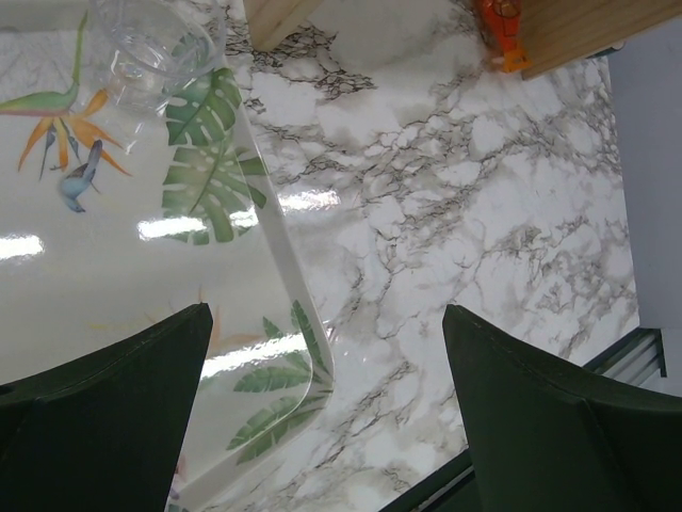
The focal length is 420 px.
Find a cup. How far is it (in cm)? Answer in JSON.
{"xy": [147, 48], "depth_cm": 26.2}
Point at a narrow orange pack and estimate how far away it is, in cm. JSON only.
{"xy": [503, 31], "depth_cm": 47.3}
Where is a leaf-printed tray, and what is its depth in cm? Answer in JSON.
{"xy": [135, 218], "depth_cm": 25.6}
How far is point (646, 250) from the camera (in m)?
0.74
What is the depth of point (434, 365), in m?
0.42
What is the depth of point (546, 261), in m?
0.55
